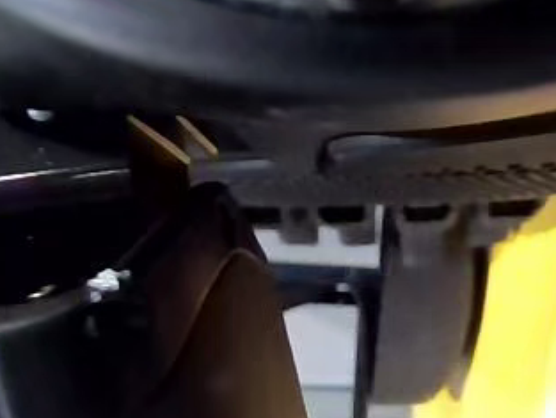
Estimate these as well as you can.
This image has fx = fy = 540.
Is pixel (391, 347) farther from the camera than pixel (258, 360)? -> Yes
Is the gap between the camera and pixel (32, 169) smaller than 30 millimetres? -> No
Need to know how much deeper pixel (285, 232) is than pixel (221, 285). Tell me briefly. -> 57 millimetres more distance.
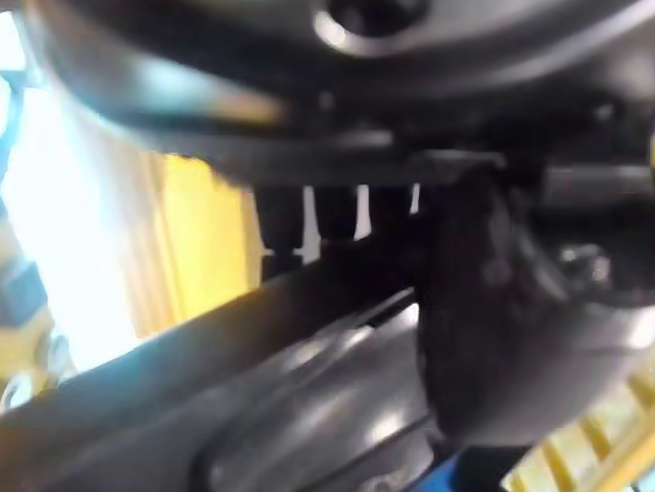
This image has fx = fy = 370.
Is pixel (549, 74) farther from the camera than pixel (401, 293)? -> No
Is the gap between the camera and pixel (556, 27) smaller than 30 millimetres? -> No
